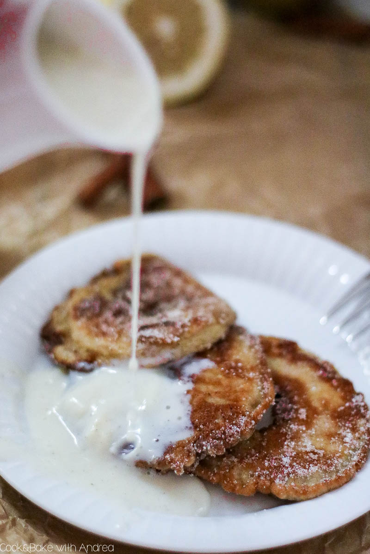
**What is the true length of the golden brown fritter near [159, 317], not its size in pixels?
a) 203 mm
b) 128 mm
c) 80 mm**
c

**depth of the golden brown fritter near [159, 317]
a) 1373 mm
b) 541 mm
c) 862 mm
d) 340 mm**
d

